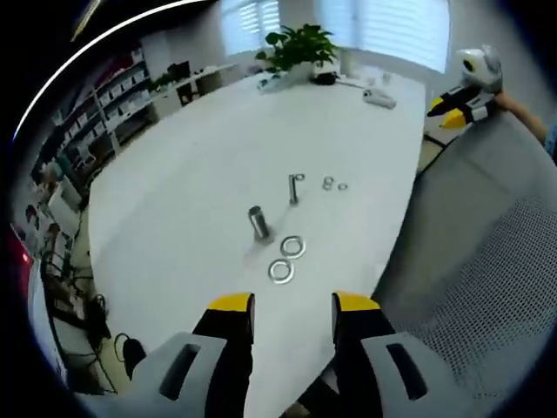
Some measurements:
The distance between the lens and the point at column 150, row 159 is 19.7 in.
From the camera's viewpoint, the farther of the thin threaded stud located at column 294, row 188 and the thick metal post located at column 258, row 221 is the thin threaded stud.
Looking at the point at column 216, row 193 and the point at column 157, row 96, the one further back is the point at column 157, row 96.
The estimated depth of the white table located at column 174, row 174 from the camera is 16.3 in.
